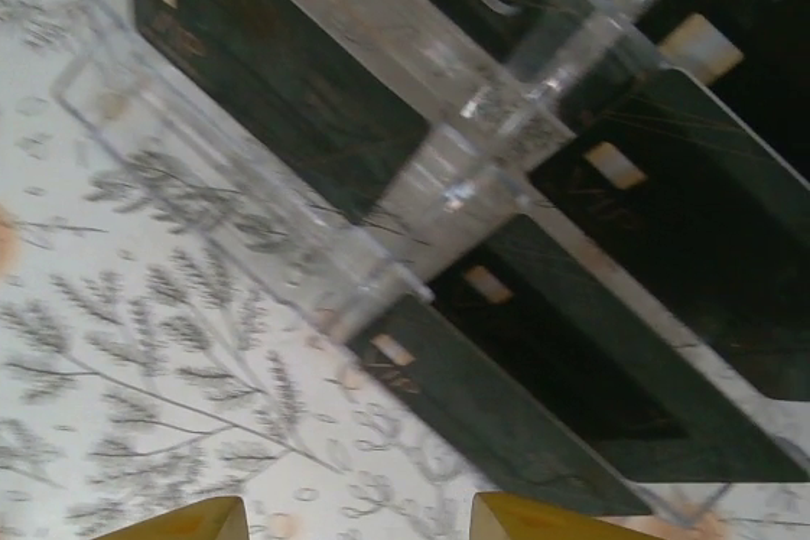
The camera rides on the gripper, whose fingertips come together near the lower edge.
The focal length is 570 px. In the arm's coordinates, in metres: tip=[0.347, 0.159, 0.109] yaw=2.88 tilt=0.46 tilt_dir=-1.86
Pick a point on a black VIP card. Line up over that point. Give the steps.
Black VIP card: at (680, 194)
Spot straight below the gripper: (351, 418)
Offset right in the image ≈ 0.065 m
Offset up in the image ≈ 0.057 m
Image right, in the arm's axes = (cos(yaw), sin(yaw)) = (cos(2.88), sin(2.88)) = (-0.966, 0.259)
Image up, in the arm's axes = (-sin(yaw), cos(yaw)) = (-0.259, -0.966)
Move = offset right * image right + offset up * image up = 0.065 * (-0.966, 0.259) + 0.057 * (-0.259, -0.966) = (-0.078, -0.038) m
New position = tip + move = (0.347, 0.159) + (-0.078, -0.038) = (0.269, 0.121) m
Distance to move = sqrt((-0.078)^2 + (-0.038)^2) = 0.087 m
Lined up before the move (within 0.02 m)? 0.087 >= 0.02, so no
